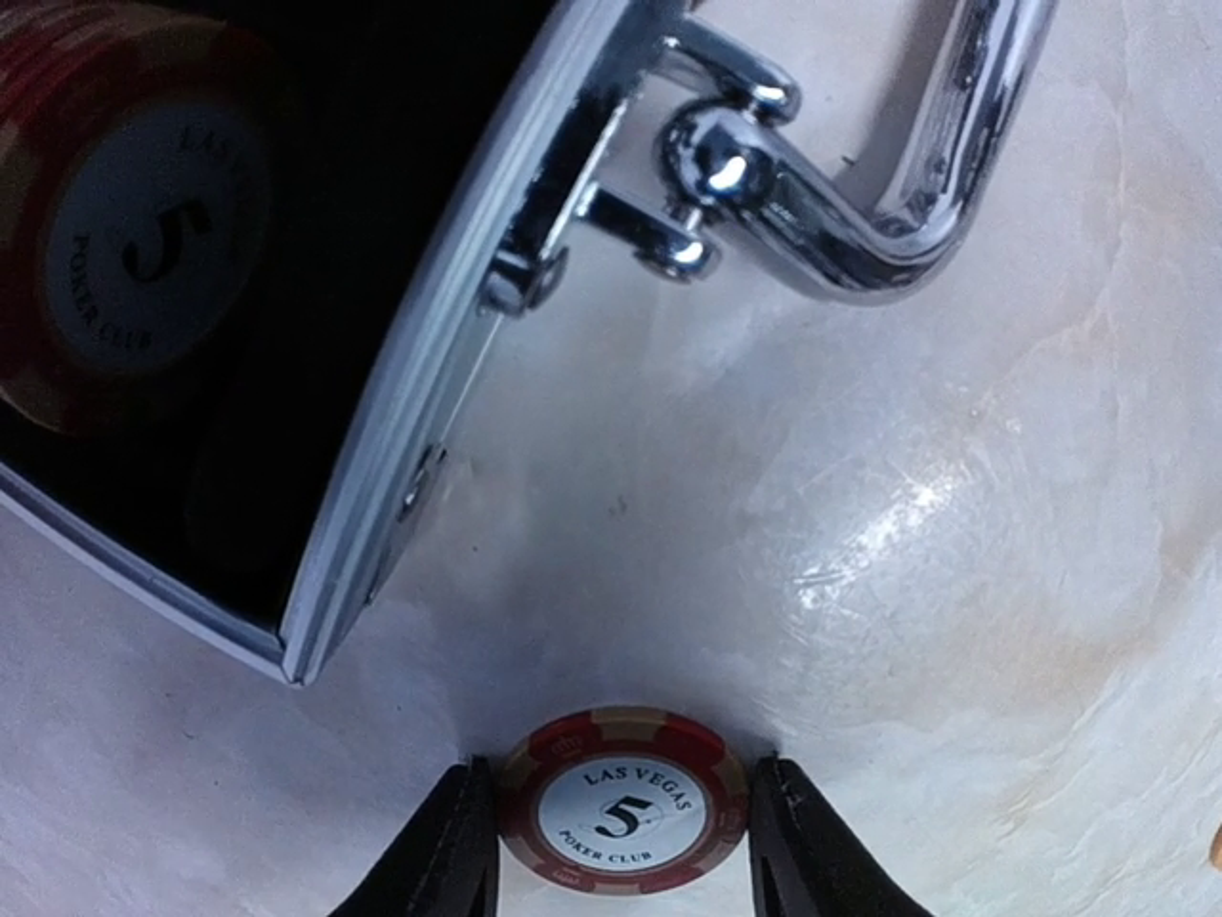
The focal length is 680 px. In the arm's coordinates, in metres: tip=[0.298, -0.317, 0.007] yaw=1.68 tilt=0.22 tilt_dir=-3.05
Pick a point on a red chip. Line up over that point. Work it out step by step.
Red chip: pixel (625, 820)
Spot straight below the gripper: (621, 793)
Offset right in the picture ≈ 0.000 m
Offset up in the picture ≈ -0.002 m
Picture right, in the arm's axes = (cos(yaw), sin(yaw)) = (cos(1.68), sin(1.68)) = (-0.109, 0.994)
Picture up, in the arm's axes = (-sin(yaw), cos(yaw)) = (-0.994, -0.109)
Move = offset right × picture right + offset up × picture up = 0.000 × (-0.109, 0.994) + (-0.002) × (-0.994, -0.109) = (0.002, 0.000) m
New position = tip + move = (0.298, -0.317) + (0.002, 0.000) = (0.300, -0.317) m
Length of the move = √(0.002² + 0.000²) = 0.002 m
Lined up before the move (within 0.02 m)? 0.002 < 0.02, so yes
